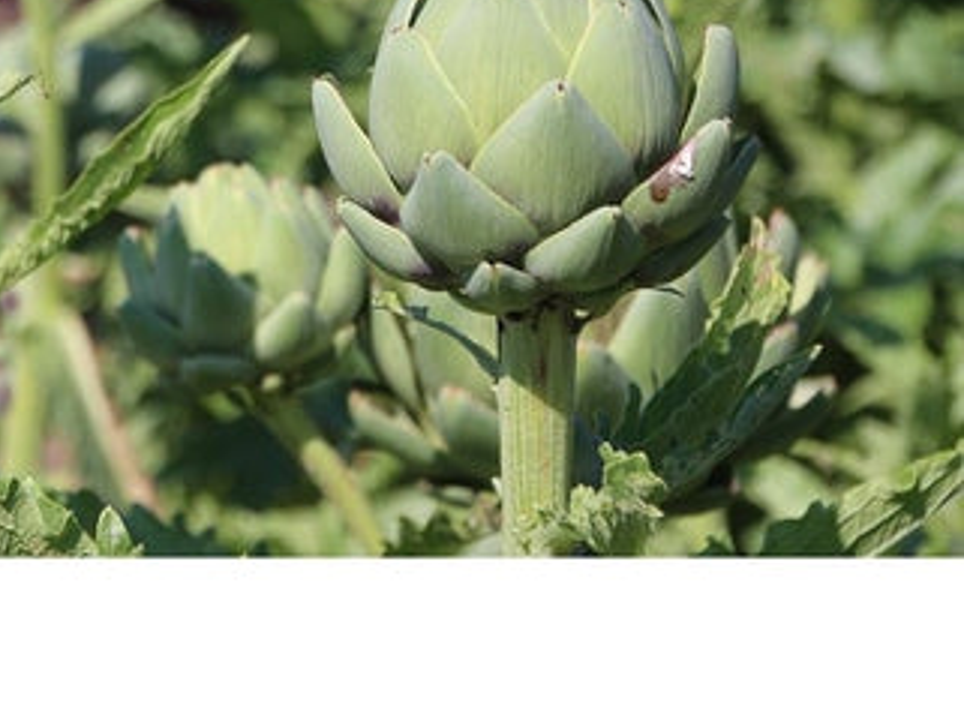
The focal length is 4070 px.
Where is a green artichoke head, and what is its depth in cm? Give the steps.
Position in the image: (536, 133)
Edges: (319, 139), (752, 139)
Size in pixels = 752 - 319 = 433 px
True size ≈ 10.3 cm
Depth = focal length · true size / size in pixels = 4070 · 10.3 / 433 = 96.8 cm
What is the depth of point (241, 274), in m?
1.23
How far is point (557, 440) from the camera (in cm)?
103.6
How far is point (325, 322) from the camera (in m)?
1.23
